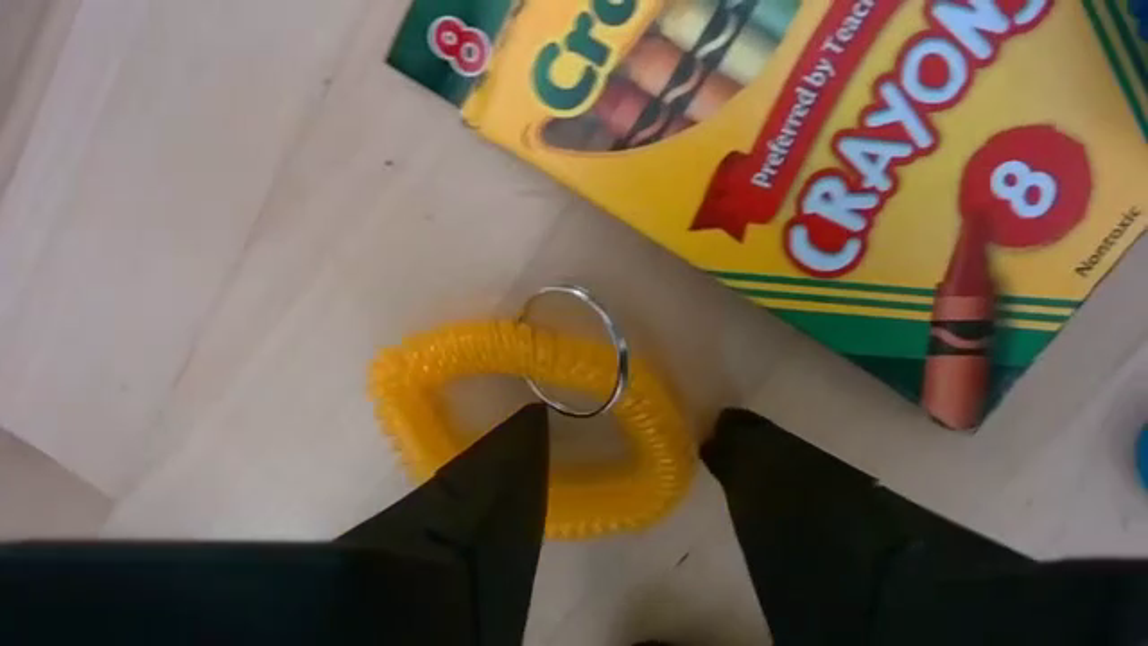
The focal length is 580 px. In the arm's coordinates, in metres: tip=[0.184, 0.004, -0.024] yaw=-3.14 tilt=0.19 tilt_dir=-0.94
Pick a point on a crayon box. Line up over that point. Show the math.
Crayon box: at (874, 153)
Where the gripper would land: (633, 429)
Gap right in the picture ≈ 0.035 m
Gap up in the picture ≈ 0.049 m
Picture right, in the arm's axes = (cos(yaw), sin(yaw)) = (cos(-3.14), sin(-3.14)) = (-1.000, -0.002)
Picture up, in the arm's axes = (-sin(yaw), cos(yaw)) = (0.002, -1.000)
Move = gap right * picture right + gap up * picture up = 0.035 * (-1.000, -0.002) + 0.049 * (0.002, -1.000) = (-0.035, -0.049) m
Goal = tip + move = (0.184, 0.004) + (-0.035, -0.049) = (0.149, -0.045) m
Distance to move = sqrt((-0.035)^2 + (-0.049)^2) = 0.060 m
Lined up before moving (within 0.02 m)? 0.060 >= 0.02, so no
